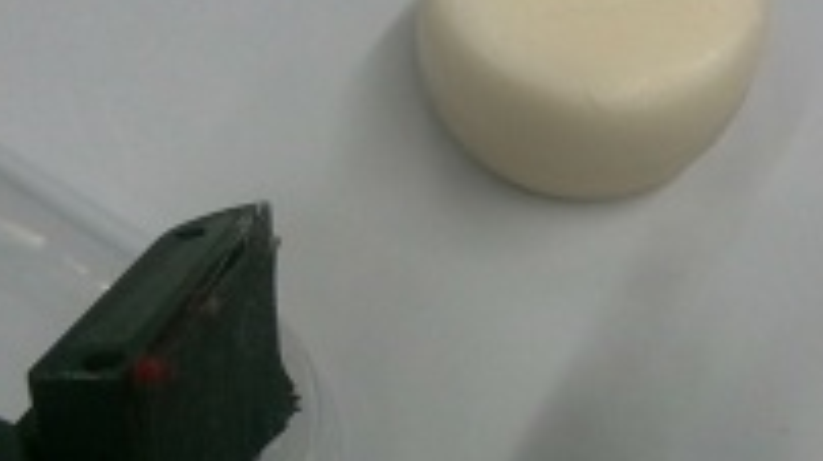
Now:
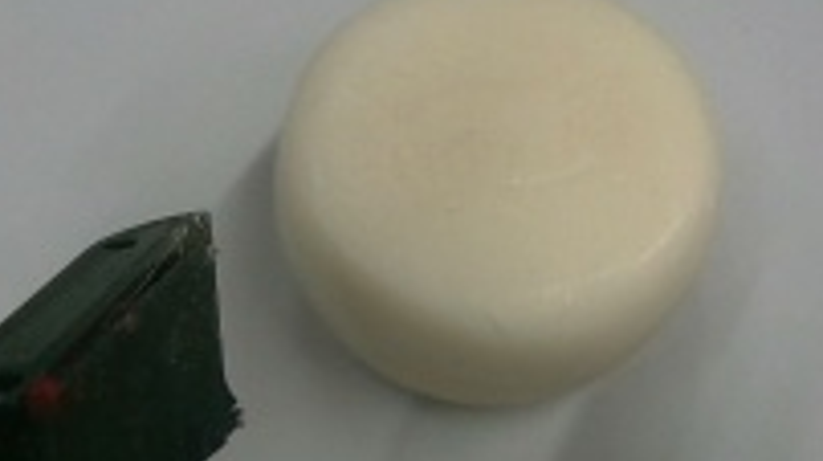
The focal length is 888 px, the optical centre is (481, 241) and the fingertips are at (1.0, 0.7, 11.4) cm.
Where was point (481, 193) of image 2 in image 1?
[580, 11]
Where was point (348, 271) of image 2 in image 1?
[478, 65]
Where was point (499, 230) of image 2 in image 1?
[594, 36]
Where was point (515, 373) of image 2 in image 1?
[603, 150]
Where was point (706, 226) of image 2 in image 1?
[758, 39]
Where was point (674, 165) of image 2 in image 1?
out of view
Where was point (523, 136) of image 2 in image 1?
out of view
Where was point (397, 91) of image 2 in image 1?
out of view
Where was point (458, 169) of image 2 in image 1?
out of view
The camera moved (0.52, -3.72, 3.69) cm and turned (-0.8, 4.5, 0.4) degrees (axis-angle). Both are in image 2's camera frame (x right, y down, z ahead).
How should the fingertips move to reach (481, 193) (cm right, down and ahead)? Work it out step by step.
In image 1: (580, 11)
Lens distortion: small
Without the rotation = (580, 11) rotated by (0.8, -4.5, -0.4) degrees = (508, -1)
Shift in y = -1 - 193 = -194 px
Pixels from centre = -1 - 241 = -242 px
Depth = (focal length × move down - pixels from centre × move ahead) / shift = (888 × (-3.72) - (-242) × 3.69) / (-194) = (-3303.36 - (-892.98)) / (-194) = -2410.38 / (-194) = 12.4 cm
Right of the camera = (x - centre x) × depth / focal length = (481 - 481) × 12.4 / 888 = 0.0 cm
Down from the camera = (y - centre y) × depth / focal length = (193 - 241) × 12.4 / 888 = -0.7 cm
Offset = (right, down, depth) - fingertips = (0.0, -0.7, 12.4) - (1.0, 0.7, 11.4) = (-1.0, -1.4, 1.0) cm
Between the fingers? maybe
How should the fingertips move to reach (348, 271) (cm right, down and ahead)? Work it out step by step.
In image 1: (478, 65)
Lens distortion: small
Without the rotation = (478, 65) rotated by (0.8, -4.5, -0.4) degrees = (407, 52)
Shift in y = 52 - 271 = -219 px
Pixels from centre = 52 - 241 = -189 px
Depth = (focal length × move down - pixels from centre × move ahead) / shift = (888 × (-3.72) - (-189) × 3.69) / (-219) = (-3303.36 - (-697.41)) / (-219) = -2605.95 / (-219) = 11.9 cm
Right of the camera = (x - centre x) × depth / focal length = (348 - 481) × 11.9 / 888 = -1.8 cm
Down from the camera = (y - centre y) × depth / focal length = (271 - 241) × 11.9 / 888 = 0.4 cm
Offset = (right, down, depth) - fingertips = (-1.8, 0.4, 11.9) - (1.0, 0.7, 11.4) = (-2.8, -0.3, 0.5) cm
Between the fingers? maybe
